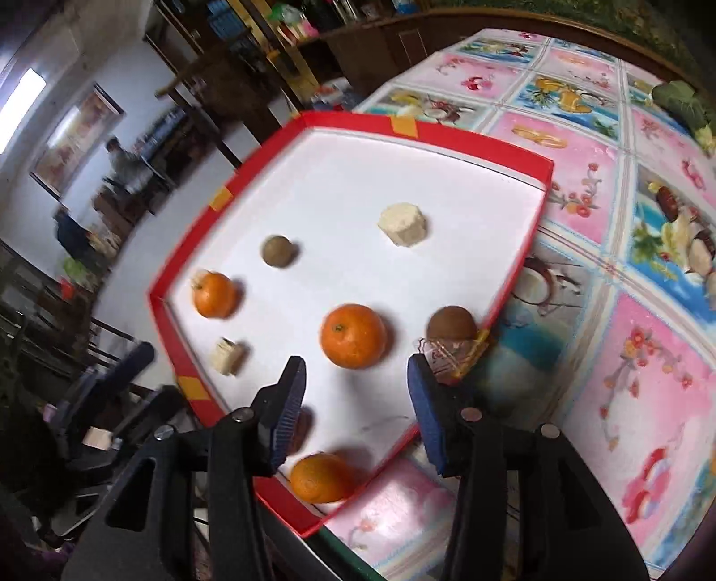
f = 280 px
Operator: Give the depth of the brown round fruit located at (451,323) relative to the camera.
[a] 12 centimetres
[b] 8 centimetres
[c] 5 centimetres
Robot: a
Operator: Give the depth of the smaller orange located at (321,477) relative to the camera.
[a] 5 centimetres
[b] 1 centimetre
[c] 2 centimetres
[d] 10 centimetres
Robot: d
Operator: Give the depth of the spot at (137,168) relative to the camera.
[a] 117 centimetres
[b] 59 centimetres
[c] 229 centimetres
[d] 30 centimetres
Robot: c
